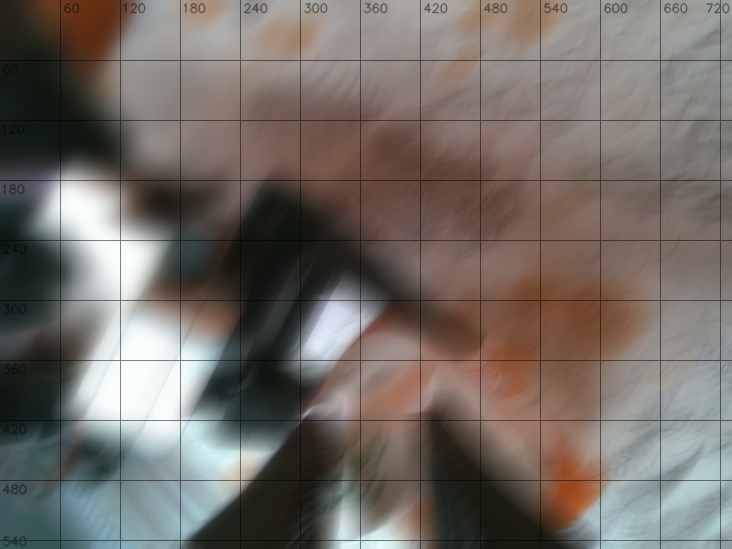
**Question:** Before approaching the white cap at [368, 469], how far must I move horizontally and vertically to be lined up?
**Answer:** Left 0.1 inches, then down 0.3 inches

